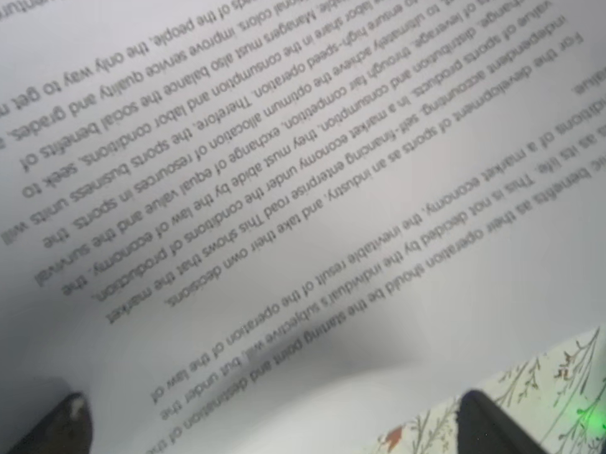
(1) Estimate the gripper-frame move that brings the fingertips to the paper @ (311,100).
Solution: Right by 0.012m / up by 0.053m / forward by 0.051m
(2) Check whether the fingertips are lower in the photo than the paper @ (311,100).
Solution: Yes
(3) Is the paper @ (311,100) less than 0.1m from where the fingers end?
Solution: Yes
